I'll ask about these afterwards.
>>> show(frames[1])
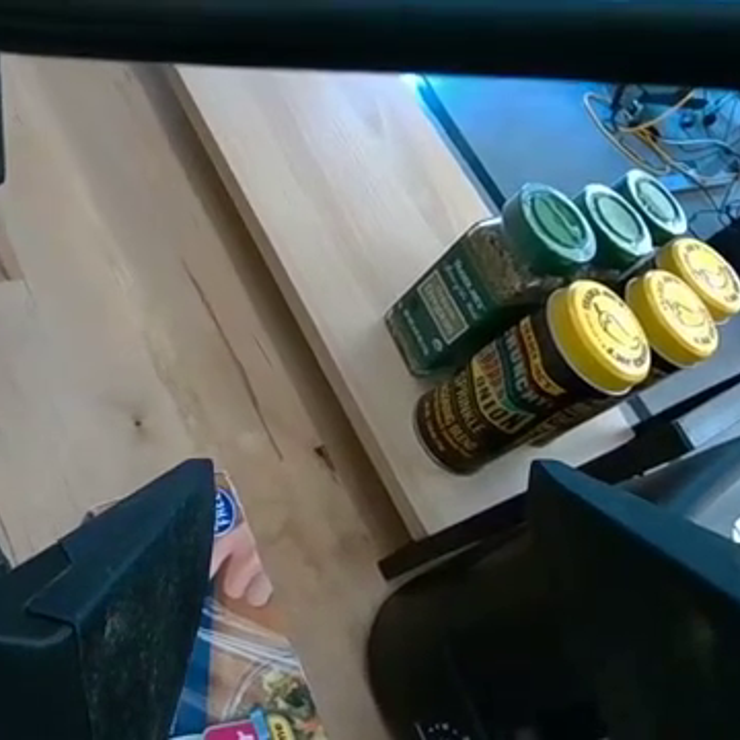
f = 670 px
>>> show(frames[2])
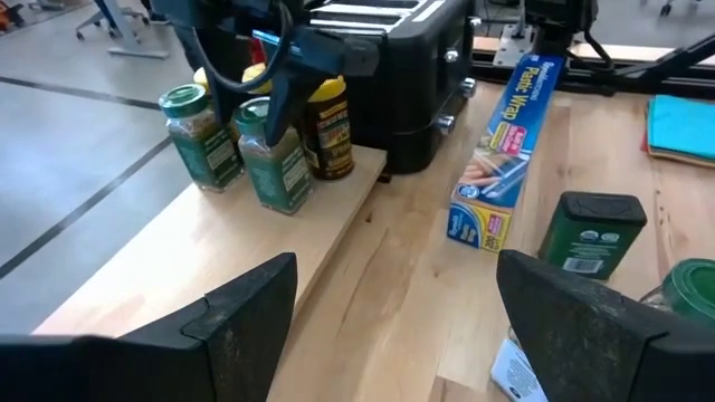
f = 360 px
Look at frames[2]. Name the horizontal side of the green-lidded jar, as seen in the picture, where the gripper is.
right
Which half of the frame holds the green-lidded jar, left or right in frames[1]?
right
